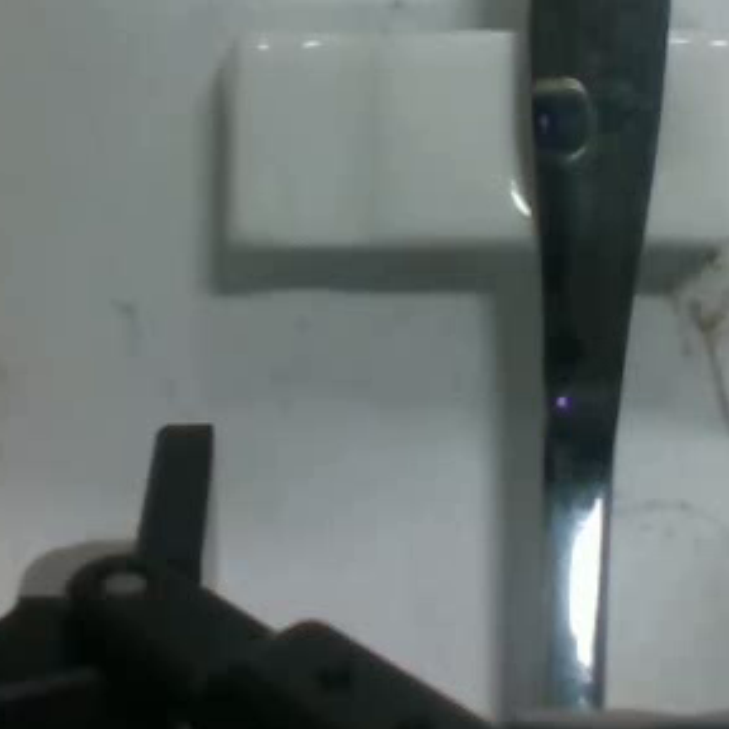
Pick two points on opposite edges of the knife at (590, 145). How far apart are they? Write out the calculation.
Physical size ~ 1.6 cm
Edge pixels: (532, 141), (653, 150)
Apparent size = sqrt((653 - 532)**2 + (150 - 141)**2) = 121 px
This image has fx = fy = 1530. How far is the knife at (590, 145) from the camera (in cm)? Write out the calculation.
Distance = focal length * physical size / apparent size = 1530 * 1.6 / 121 = 20.2 cm
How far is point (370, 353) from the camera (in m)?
0.220
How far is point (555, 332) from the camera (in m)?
0.207
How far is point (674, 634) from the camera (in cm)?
21.7
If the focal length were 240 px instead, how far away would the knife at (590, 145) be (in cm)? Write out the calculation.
Distance = focal length * physical size / apparent size = 240 * 1.6 / 121 = 3.2 cm
